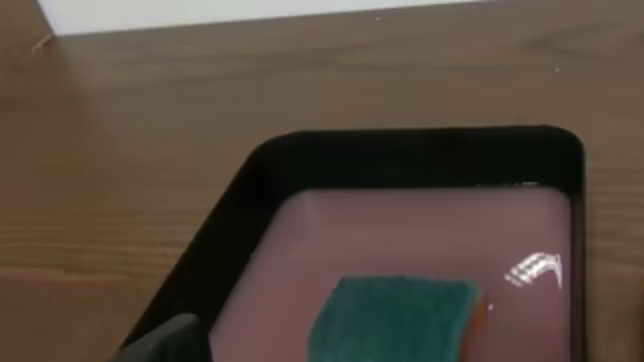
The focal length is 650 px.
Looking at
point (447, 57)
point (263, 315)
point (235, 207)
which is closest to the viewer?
point (263, 315)

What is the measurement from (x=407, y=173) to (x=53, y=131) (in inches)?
12.63

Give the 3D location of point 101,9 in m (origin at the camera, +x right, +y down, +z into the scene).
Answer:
(-0.221, -0.178, 0.705)

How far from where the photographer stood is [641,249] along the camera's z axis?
30.4 cm

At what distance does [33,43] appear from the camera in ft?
2.369

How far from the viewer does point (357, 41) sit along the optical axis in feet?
1.871

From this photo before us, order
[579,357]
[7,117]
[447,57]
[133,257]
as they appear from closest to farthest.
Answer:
[579,357] < [133,257] < [447,57] < [7,117]

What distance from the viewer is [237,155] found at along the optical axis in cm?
46.8

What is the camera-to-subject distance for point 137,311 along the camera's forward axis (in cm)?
36.9

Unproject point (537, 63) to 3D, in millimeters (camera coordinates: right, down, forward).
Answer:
(161, -89, 466)

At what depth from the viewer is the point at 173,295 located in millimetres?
321

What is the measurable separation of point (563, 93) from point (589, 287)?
7.01 inches

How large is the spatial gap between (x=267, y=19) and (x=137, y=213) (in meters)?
0.285

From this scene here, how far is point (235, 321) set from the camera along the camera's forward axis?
0.341m

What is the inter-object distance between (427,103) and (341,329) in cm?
22.4

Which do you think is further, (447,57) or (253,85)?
(253,85)

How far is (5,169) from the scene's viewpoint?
53.2cm

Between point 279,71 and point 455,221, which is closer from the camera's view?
point 455,221

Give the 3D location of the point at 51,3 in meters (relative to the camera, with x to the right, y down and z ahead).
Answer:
(-0.273, -0.185, 0.718)

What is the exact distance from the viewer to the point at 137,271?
1.292 feet

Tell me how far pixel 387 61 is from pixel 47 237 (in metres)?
0.267

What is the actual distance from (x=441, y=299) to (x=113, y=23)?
0.551 m
